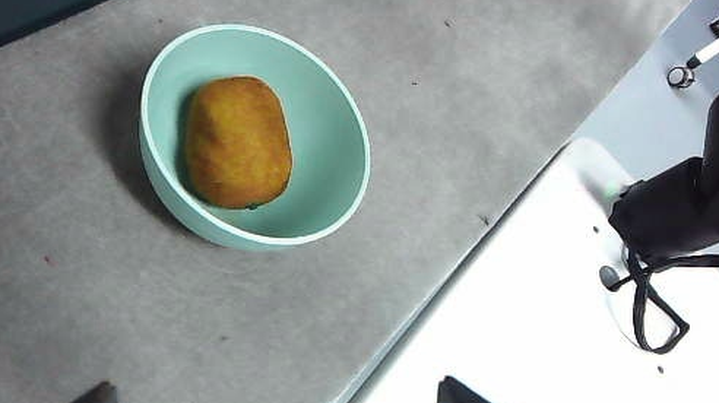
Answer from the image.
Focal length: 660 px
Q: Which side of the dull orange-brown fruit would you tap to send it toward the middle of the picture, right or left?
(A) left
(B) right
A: (A) left
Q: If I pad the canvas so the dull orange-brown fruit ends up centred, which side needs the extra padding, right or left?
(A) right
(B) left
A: (B) left
